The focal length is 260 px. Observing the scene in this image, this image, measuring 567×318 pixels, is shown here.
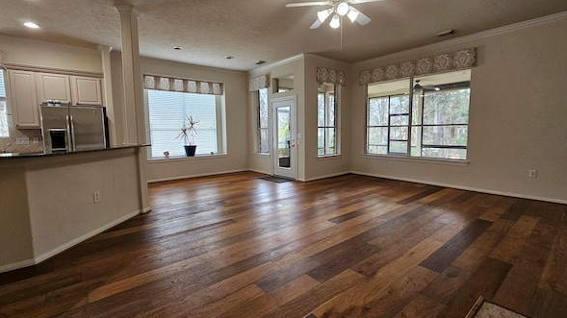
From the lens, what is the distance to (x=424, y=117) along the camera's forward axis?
5684 mm

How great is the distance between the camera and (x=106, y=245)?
2861 millimetres

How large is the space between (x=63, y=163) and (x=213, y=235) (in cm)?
175

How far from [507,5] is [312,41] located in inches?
117

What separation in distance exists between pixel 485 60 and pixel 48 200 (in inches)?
263

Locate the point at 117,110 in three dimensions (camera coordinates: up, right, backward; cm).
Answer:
(106, -362, -570)

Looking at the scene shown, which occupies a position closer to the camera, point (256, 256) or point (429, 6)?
point (256, 256)

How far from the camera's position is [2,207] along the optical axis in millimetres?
2322

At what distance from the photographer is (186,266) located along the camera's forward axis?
7.82 ft

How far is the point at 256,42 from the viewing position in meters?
4.99

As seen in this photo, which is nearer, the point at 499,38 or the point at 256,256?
the point at 256,256

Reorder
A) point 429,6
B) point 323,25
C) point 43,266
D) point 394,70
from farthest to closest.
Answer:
point 394,70
point 323,25
point 429,6
point 43,266

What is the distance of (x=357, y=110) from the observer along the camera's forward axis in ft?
22.3

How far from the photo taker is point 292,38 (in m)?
4.82

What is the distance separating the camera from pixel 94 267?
2.40 meters

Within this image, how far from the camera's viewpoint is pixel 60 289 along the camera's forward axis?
2065mm

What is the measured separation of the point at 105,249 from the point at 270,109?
5.03m

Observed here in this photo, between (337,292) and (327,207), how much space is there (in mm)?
2121

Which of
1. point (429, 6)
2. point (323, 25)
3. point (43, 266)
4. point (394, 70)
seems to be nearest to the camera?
point (43, 266)

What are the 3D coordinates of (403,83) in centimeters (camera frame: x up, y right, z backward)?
(179, 282, -602)

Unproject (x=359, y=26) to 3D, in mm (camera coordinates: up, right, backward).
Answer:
(2218, 1271, -4273)

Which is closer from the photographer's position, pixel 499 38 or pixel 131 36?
pixel 131 36

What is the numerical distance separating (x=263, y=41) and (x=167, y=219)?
141 inches
